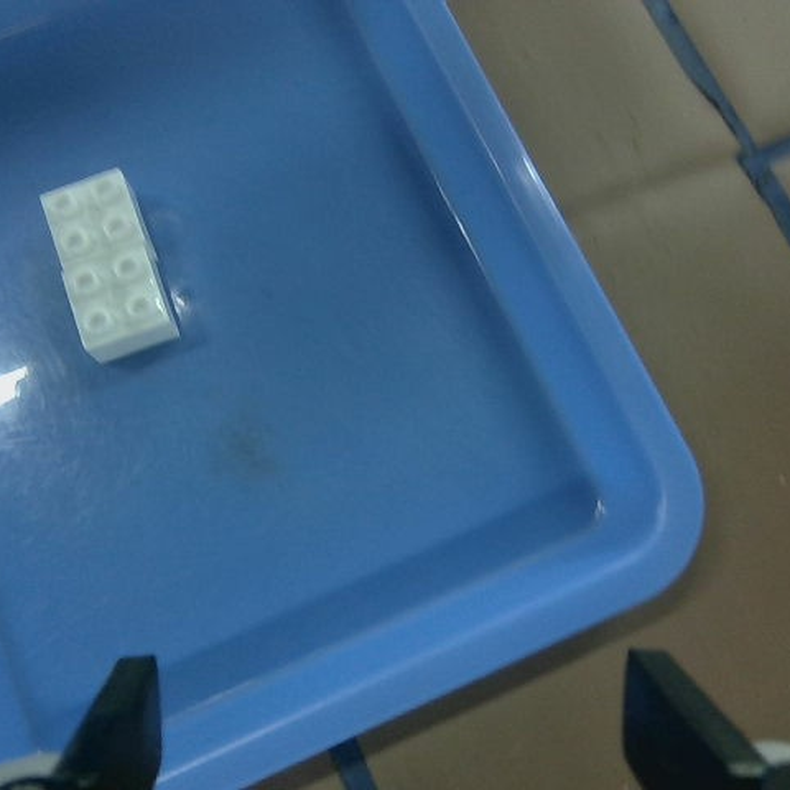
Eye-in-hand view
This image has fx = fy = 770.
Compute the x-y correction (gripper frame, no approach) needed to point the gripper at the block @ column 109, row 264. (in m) Shift 0.093 meters to the left and 0.092 meters up.
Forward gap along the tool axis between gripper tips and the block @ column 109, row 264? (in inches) About 5.1 inches along the axis.
